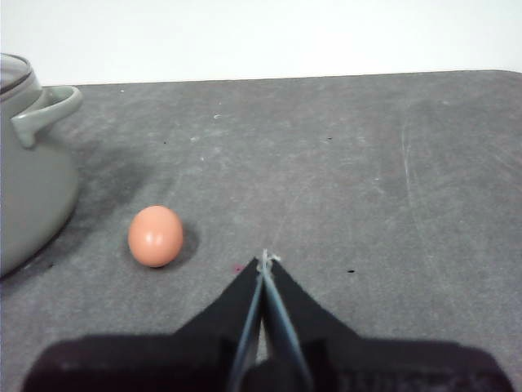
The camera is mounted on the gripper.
Q: how far are the fingertips from the pot at (38, 171)? (in cm) Answer in a sentence. Answer: It's 24.0 cm.
How far must the fingertips go to be at the egg at (155, 238)? (in cm) Tell me briefly. Answer: Around 17.0 cm, I'd say.
How far does the hand have to reach forward to get level with the lid at (17, 69)? (in cm) Tell me briefly. Answer: About 22.6 cm along the axis.
left/right distance from the fingertips to the lid at (17, 69)
(in cm) Tell me briefly. Answer: Roughly 21.9 cm left.
